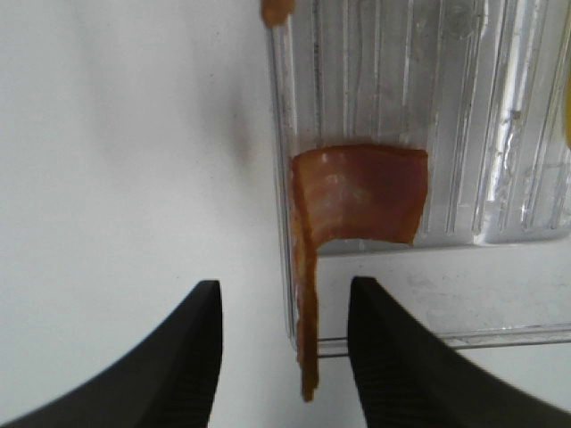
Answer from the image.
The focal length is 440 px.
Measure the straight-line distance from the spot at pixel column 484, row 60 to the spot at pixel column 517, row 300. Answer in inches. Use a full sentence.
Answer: distance from the spot at pixel column 484, row 60 to the spot at pixel column 517, row 300 is roughly 3.5 in
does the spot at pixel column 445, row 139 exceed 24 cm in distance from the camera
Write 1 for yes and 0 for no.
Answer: 0
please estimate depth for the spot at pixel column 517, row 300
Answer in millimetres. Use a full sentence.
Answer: Along the camera's viewing axis, the spot at pixel column 517, row 300 is 167 mm out.
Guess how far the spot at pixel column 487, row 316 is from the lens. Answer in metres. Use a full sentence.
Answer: Along the camera's viewing axis, the spot at pixel column 487, row 316 is 0.162 m out.
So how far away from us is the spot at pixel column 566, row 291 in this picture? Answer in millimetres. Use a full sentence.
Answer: The distance from the camera to the spot at pixel column 566, row 291 is 171 mm.
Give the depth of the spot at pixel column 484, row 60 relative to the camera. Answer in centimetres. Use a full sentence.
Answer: Seen from the camera, the spot at pixel column 484, row 60 lies at a depth of 16.0 cm.
